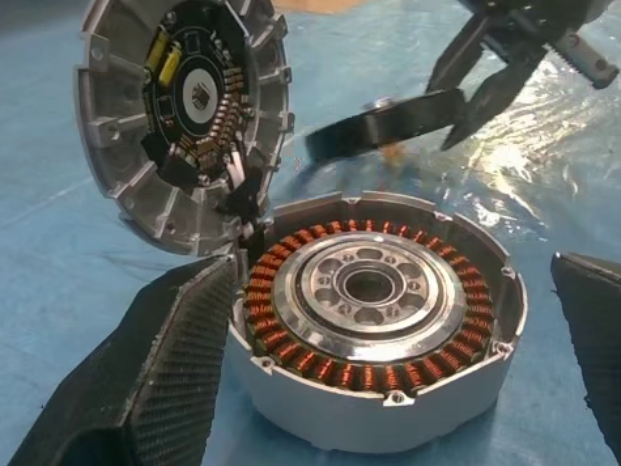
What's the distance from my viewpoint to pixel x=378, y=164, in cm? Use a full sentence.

The depth of pixel x=378, y=164 is 28.2 centimetres.

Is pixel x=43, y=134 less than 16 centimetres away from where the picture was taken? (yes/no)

No.

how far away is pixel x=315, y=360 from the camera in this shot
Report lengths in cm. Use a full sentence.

The depth of pixel x=315, y=360 is 13.7 centimetres.

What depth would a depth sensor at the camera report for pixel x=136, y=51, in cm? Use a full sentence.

The picture puts pixel x=136, y=51 at a depth of 12.0 centimetres.

